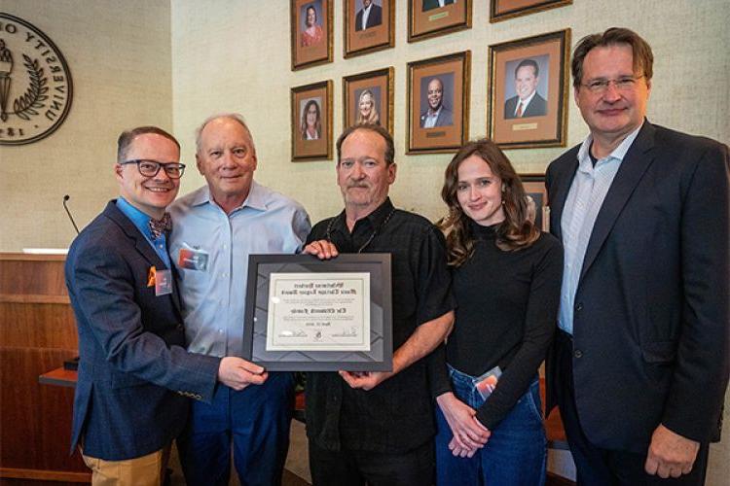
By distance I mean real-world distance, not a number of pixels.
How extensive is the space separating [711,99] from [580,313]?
1.08 metres

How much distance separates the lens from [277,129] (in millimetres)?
3436

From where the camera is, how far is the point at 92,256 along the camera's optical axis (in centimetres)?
145

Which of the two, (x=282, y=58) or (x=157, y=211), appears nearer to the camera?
(x=157, y=211)

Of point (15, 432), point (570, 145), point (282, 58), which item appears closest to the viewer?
point (570, 145)

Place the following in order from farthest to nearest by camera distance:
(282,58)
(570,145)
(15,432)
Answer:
1. (282,58)
2. (15,432)
3. (570,145)

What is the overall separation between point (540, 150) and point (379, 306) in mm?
1305

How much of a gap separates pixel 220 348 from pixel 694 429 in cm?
151

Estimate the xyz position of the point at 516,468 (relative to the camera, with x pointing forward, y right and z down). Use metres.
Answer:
(1.40, 0.44, 0.66)

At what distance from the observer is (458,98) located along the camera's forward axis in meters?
2.48

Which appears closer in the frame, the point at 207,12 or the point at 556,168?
the point at 556,168

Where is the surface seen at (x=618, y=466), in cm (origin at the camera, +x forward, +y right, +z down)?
(143, 76, 67)

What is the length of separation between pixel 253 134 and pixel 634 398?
300 cm

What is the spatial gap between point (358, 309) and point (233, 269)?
0.60 meters

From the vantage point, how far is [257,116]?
3.54 metres

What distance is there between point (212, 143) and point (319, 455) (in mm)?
1175

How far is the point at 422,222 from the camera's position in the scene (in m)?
1.59

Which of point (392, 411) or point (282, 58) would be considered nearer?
point (392, 411)

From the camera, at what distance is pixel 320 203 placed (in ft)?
10.6

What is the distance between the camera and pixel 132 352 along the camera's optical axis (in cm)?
143

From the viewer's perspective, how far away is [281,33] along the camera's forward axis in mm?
3336

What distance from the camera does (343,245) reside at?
1.62 m

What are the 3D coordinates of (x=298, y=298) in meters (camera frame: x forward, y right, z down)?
(1.46, -0.21, 0.17)
